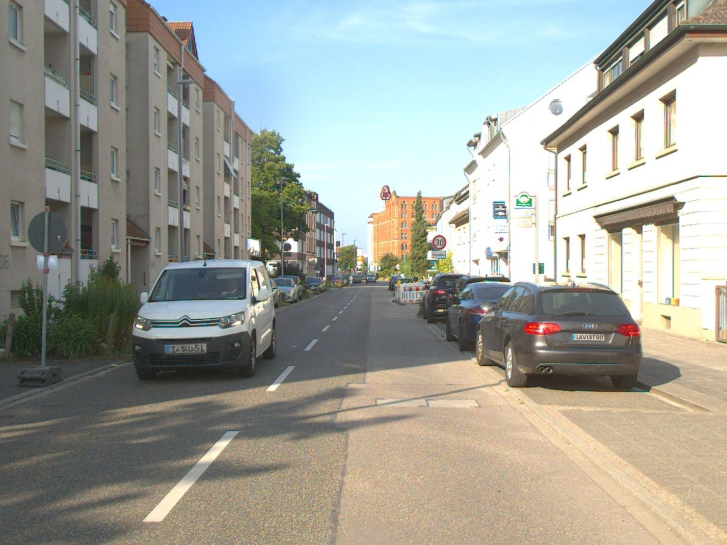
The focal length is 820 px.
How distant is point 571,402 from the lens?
394 inches

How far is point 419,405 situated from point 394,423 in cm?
126

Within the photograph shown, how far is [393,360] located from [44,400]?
624cm

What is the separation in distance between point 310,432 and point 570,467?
8.68 ft

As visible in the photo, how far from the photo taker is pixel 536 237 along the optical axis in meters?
38.5

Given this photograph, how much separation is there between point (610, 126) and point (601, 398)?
18509mm

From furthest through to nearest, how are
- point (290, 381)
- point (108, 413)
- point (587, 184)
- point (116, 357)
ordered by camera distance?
point (587, 184)
point (116, 357)
point (290, 381)
point (108, 413)

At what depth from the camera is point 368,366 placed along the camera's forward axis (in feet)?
45.6

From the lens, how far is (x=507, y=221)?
4560cm

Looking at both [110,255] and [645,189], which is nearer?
[645,189]

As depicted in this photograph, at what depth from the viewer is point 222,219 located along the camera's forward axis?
57047mm

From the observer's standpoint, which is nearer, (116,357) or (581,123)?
(116,357)

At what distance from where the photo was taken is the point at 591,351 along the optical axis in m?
10.6

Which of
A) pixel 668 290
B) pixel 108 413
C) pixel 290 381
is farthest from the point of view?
pixel 668 290

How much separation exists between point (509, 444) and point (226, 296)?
6658 mm

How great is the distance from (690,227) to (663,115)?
381 centimetres

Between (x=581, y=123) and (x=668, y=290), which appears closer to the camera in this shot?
(x=668, y=290)

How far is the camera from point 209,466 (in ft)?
22.0

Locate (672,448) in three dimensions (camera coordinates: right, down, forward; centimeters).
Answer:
(272, 148, 717)

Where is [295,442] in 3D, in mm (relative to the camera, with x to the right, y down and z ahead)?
(-624, 1496, 7614)

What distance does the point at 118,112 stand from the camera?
34.1m

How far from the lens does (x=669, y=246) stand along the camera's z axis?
74.5ft

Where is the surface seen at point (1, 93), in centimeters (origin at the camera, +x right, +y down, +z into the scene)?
(-1012, -478, 2334)
